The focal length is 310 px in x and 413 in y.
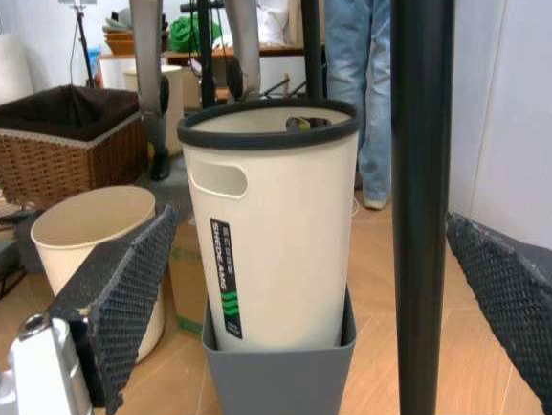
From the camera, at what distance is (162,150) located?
3.716ft

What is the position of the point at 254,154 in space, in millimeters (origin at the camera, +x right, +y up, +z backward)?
(-19, 36, -286)

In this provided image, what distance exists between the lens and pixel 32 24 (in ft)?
7.55

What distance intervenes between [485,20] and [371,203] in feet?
1.74

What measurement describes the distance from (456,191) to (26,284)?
135.2cm

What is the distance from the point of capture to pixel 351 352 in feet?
1.22

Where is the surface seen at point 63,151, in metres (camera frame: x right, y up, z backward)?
(-0.595, 0.117, -0.863)

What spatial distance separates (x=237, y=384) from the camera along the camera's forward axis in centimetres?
38.2

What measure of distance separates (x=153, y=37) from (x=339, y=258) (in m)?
0.79

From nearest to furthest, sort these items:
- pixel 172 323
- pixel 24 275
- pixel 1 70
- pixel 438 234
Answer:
1. pixel 438 234
2. pixel 172 323
3. pixel 24 275
4. pixel 1 70

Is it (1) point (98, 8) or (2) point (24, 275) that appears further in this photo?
(1) point (98, 8)

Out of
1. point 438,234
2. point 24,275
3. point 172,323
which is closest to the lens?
point 438,234

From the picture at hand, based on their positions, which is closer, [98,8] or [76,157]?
[76,157]

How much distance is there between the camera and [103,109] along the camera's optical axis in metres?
1.19

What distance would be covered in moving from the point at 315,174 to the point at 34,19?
2.88 metres

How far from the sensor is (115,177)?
1.01 metres

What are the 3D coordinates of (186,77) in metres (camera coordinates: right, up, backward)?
(-0.564, 0.612, -1.948)

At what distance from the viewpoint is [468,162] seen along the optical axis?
37.81 inches

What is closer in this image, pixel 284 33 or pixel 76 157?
pixel 76 157

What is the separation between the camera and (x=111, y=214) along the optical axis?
2.350 ft

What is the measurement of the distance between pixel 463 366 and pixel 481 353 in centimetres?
6.1

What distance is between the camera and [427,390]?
0.986 ft

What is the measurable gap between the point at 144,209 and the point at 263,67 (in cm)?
159.9
